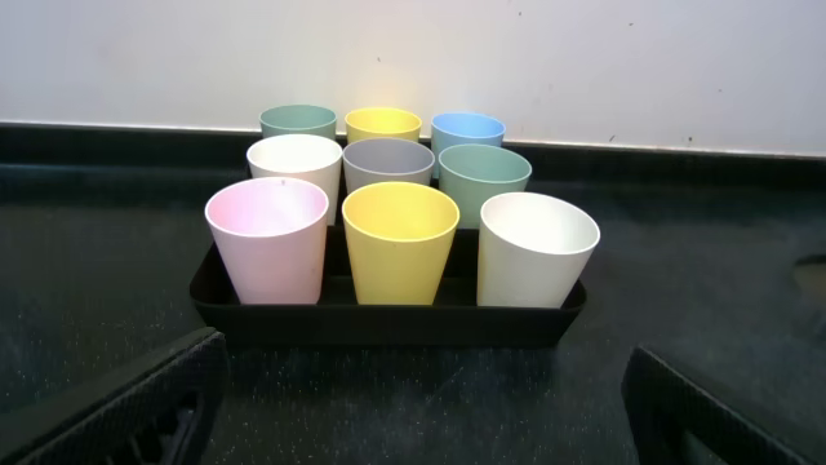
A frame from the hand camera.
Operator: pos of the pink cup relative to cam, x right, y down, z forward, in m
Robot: [-0.076, 0.003, 0.236]
